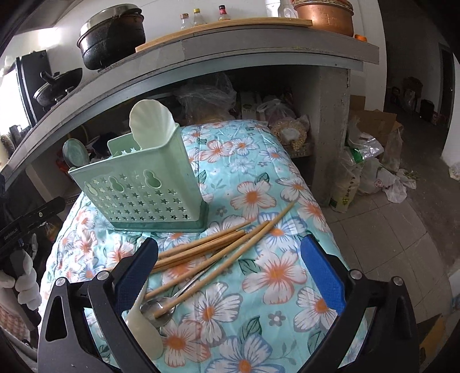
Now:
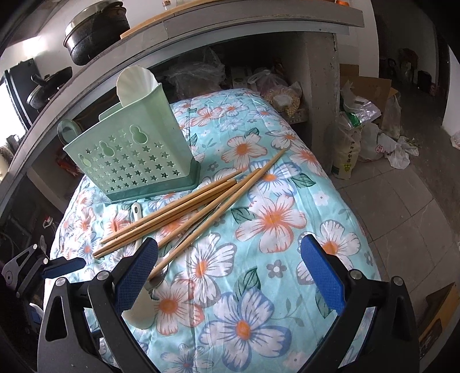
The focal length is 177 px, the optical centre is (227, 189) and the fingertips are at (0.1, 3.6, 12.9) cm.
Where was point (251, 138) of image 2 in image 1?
[262, 186]
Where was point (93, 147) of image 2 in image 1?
[101, 179]
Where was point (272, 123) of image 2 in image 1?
[282, 169]
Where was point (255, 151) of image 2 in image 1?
[264, 202]
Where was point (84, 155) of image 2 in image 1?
[91, 184]
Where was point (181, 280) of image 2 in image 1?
[188, 321]
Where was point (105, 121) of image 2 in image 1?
[117, 160]
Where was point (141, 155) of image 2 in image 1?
[152, 197]
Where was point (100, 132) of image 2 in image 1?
[111, 168]
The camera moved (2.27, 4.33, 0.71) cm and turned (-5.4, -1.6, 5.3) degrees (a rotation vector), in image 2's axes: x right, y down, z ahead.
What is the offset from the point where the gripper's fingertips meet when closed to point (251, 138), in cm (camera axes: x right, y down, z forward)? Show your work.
Match in image 1: (262, 186)
Lens distortion: small
Without the rotation = (262, 186) rotated by (5.4, 1.6, -5.3) degrees = (266, 166)
Parallax in y = 166 - 138 = 28 px
Pixels from centre = 166 - 189 = -23 px
Depth = (focal length * move down - pixels from centre * move ahead) / parallax = (177 * 4.33 - (-23) * 0.71) / 28 = (766.41 - (-16.33)) / 28 = 782.74 / 28 = 28.0 cm
Right of the camera ~ 3.9 cm
Down from the camera ~ -8.3 cm
From the fingertips = (right, down, depth) - fingertips = (3.9, -8.3, 28.0) - (0.1, 3.6, 12.9) = (3.8, -11.9, 15.1) cm
Between the fingers? no
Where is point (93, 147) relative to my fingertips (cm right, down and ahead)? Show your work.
Match in image 1: (101, 179)
Lens distortion: too large to triangulate
Depth ~ 18.7 cm
Right of the camera ~ -18.6 cm
Down from the camera ~ -5.9 cm
From the fingertips = (right, down, depth) - fingertips = (-18.6, -5.9, 18.7) - (0.1, 3.6, 12.9) = (-18.7, -9.5, 5.8) cm
Between the fingers? no
